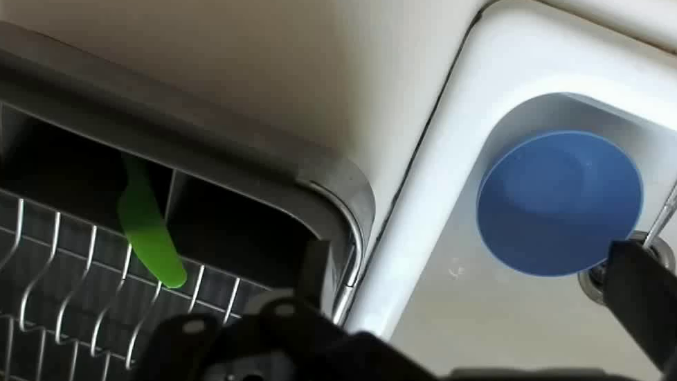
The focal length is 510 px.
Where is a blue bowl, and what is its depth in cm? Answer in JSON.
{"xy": [561, 204], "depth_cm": 60.9}
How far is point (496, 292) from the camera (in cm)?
67.0
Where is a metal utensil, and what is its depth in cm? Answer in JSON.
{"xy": [675, 204], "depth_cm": 59.1}
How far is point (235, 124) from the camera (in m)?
0.38
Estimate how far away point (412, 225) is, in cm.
42.1
